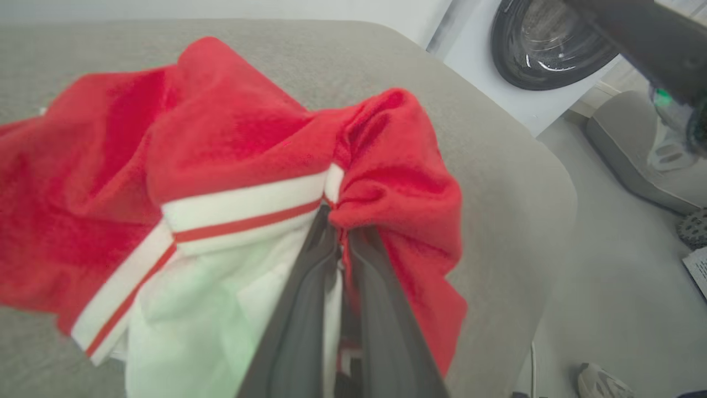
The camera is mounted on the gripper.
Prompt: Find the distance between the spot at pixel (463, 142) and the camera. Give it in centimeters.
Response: approx. 33.7 centimeters

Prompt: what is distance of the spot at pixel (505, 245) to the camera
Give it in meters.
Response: approx. 0.258 meters

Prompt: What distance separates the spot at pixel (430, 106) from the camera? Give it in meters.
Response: approx. 0.358 meters

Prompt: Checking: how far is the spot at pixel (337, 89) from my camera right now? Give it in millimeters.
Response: approx. 297 millimeters

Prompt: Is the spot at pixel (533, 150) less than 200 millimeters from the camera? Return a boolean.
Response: false

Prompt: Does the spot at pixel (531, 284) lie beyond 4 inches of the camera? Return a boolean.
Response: true

